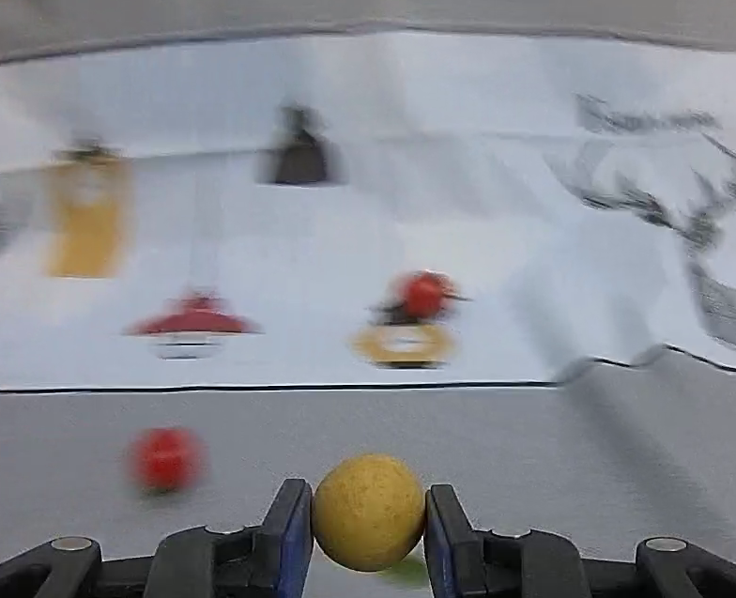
What is the Euclidean distance between the spot at <607, 549> and the spot at <668, 333>? Use centimeters.
Roughly 17.2 centimeters.
Work out how far the spot at <304, 405> is from the camera's viewpoint. Use centimeters.
Roughly 38.8 centimeters.
Compute the depth of the spot at <668, 333> in camera coordinates. Use centimeters.
Roughly 41.0 centimeters.
If I'm looking through this camera, how far away is the spot at <607, 549>? Use centimeters.
Roughly 28.8 centimeters.
Which is the more distant of the spot at <456, 14> and the spot at <145, 369>?
The spot at <456, 14>.
camera to the spot at <159, 141> distance pls
Use centimeters.
Roughly 52.5 centimeters.
